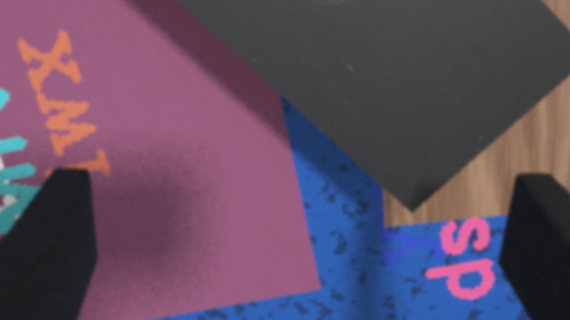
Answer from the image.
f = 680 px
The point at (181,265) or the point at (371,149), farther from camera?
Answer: The point at (181,265)
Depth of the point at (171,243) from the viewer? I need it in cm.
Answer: 20.1cm
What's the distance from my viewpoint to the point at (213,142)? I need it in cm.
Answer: 18.9cm
